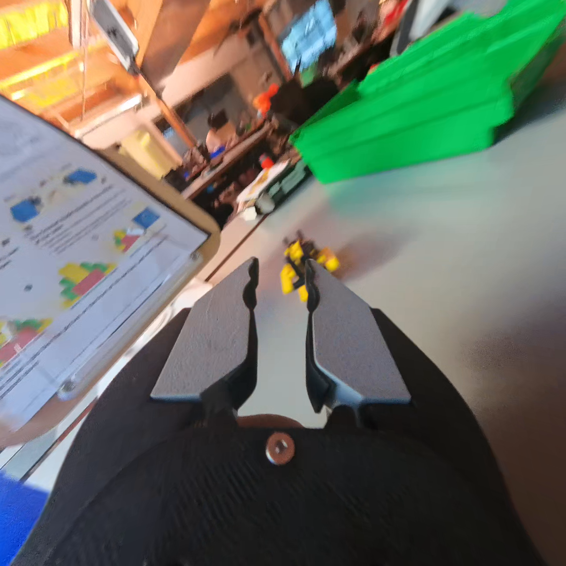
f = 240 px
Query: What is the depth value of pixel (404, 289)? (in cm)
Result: roughly 19.4cm
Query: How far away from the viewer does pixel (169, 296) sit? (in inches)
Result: roughly 12.1in
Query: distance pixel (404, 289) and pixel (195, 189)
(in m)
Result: roughly 1.819m
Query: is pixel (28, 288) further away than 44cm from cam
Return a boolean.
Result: false
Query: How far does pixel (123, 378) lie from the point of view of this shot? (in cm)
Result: roughly 6.8cm
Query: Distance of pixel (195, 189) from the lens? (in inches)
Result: roughly 67.4in
